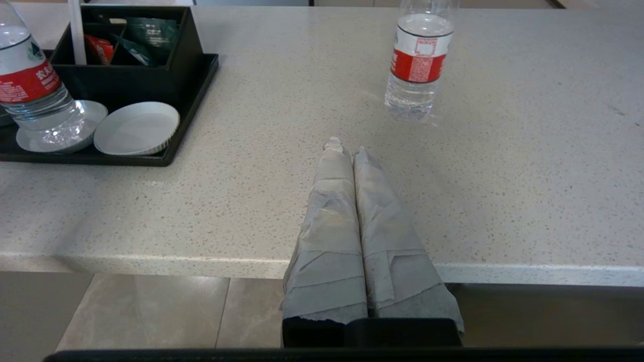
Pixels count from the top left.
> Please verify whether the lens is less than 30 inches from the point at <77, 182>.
Yes
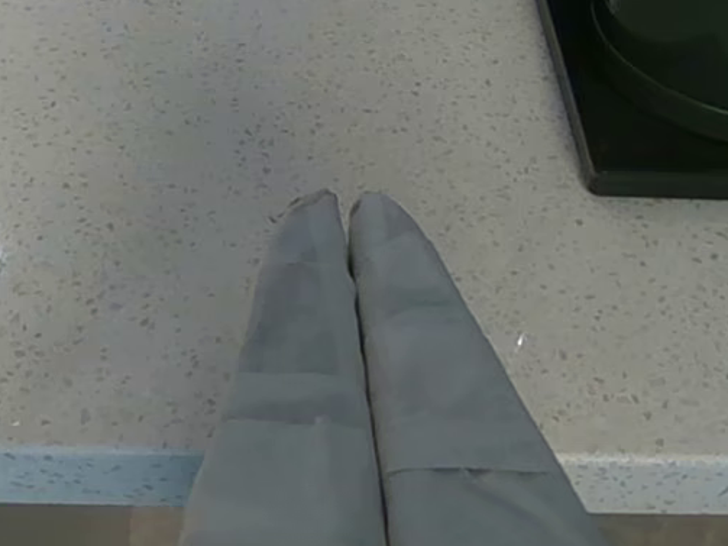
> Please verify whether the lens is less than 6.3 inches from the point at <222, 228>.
No
